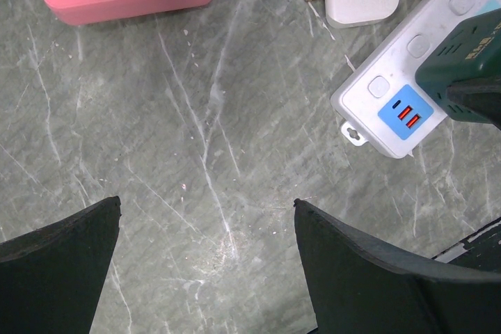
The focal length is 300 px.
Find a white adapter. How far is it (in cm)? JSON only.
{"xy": [348, 13], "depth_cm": 24.7}
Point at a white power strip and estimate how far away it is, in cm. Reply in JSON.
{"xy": [380, 95], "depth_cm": 24.5}
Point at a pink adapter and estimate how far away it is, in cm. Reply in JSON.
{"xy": [74, 14], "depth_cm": 23.4}
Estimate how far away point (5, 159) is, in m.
0.30
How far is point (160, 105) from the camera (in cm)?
28.5
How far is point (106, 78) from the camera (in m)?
0.28
